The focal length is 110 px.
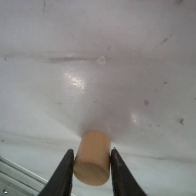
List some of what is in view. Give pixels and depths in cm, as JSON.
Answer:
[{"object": "tan cylinder", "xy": [92, 163], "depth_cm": 8.1}]

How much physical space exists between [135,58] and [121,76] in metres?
0.014

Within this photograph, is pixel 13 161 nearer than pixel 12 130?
No

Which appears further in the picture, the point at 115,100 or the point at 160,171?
the point at 160,171

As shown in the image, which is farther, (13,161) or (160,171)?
(13,161)

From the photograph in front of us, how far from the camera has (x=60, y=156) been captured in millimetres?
129

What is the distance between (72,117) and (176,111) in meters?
0.085

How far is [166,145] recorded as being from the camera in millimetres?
103

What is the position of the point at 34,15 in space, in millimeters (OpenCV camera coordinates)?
(-43, -52, 69)

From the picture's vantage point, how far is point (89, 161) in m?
0.081

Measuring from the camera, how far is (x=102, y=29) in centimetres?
6.9

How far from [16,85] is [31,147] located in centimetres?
7.5

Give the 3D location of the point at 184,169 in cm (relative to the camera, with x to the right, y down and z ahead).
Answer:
(8.2, 6.4, 11.2)

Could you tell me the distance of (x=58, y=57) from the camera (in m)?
0.080

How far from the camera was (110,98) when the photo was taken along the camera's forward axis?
89mm

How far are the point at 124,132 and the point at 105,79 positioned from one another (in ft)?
0.163

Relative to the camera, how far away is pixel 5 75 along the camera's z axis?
3.60 inches

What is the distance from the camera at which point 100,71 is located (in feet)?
0.266
